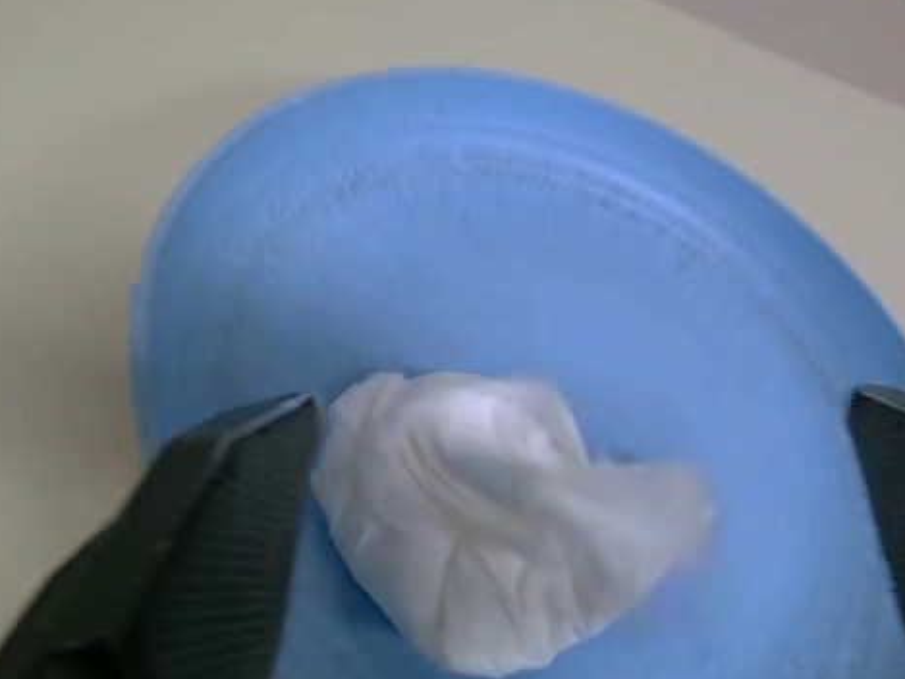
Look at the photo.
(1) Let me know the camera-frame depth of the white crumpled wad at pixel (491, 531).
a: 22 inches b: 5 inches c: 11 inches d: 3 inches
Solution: b
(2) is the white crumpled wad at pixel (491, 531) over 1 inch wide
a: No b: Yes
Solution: b
